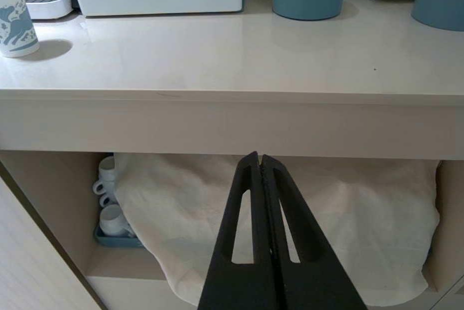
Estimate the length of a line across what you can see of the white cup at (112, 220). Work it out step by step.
Physical span ~ 7.6 cm
Edge pixels: (105, 207), (120, 235)
Apparent span = sqrt((120 - 105)**2 + (235 - 207)**2) = 32 px
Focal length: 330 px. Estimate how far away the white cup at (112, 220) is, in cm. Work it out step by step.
Distance from the camera = focal length * physical span / apparent span = 330 * 7.6 / 32 = 78.4 cm
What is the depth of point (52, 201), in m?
0.63
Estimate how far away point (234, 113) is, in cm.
40.3
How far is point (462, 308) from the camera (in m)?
0.75
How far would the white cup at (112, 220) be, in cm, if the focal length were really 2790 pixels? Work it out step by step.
Distance from the camera = focal length * physical span / apparent span = 2790 * 7.6 / 32 = 662.6 cm
